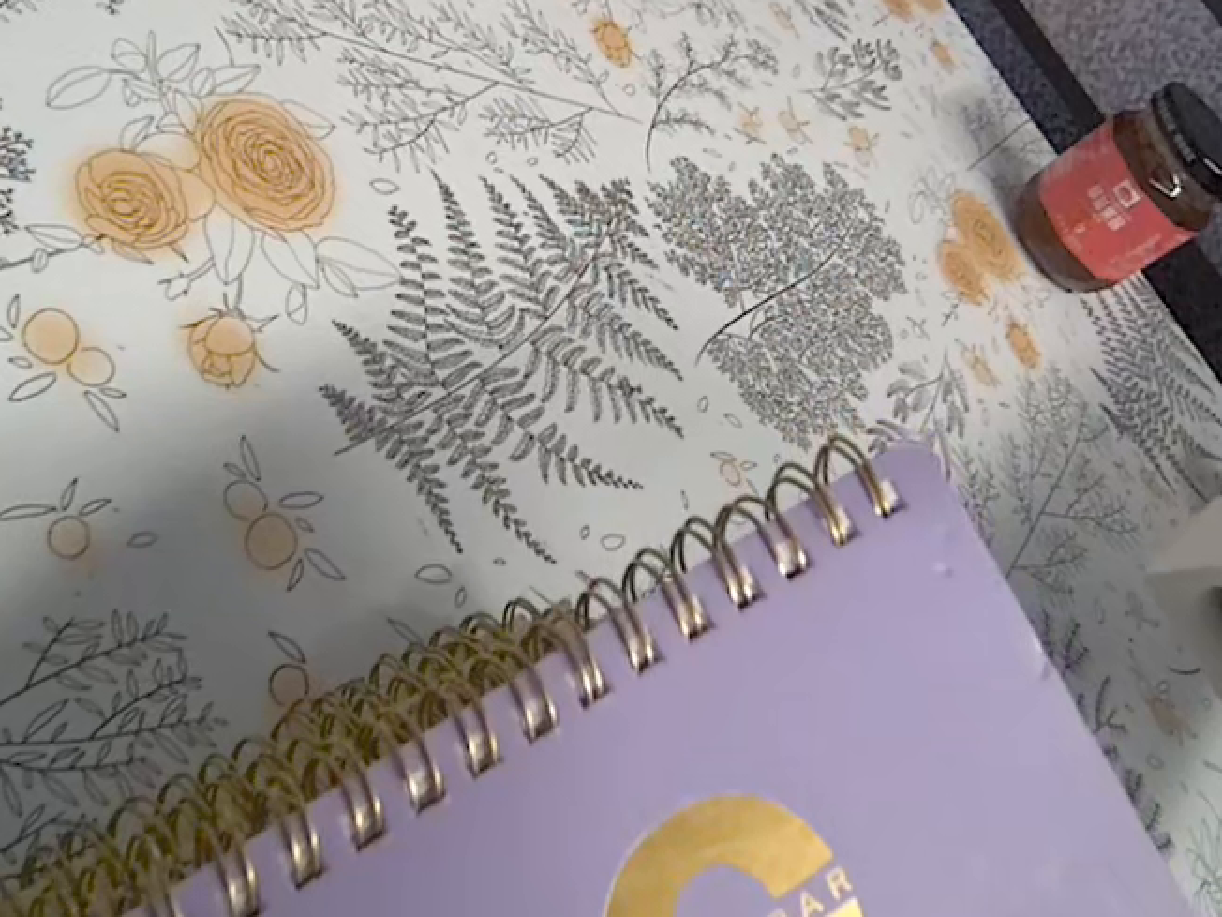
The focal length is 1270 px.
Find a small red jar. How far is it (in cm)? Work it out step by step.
Position in the image: (1127, 195)
Opposite edges: (1089, 135), (1167, 252)
Span in the image = sqrt((1167 - 1089)**2 + (252 - 135)**2) = 141 px
Physical span ~ 5.9 cm
Distance = focal length * physical span / span in the image = 1270 * 5.9 / 141 = 53.1 cm
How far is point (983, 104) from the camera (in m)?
0.66
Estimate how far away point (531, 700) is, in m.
0.16
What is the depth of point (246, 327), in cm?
29.9
